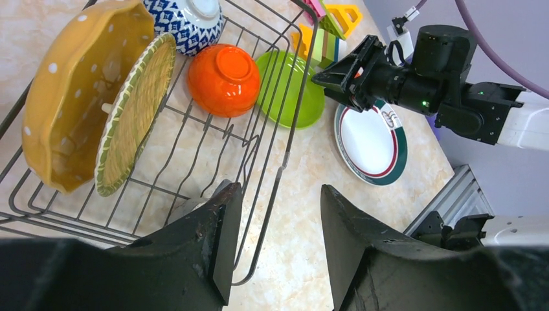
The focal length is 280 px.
Which side should I shove the rack at (x=43, y=213) from, left or right, so it slides out of the frame across the more distant side edge?
=> Left
To drop the patterned bowl at (x=189, y=19) out of the shot soonest, which way should the camera pan, left or right?
=> Right
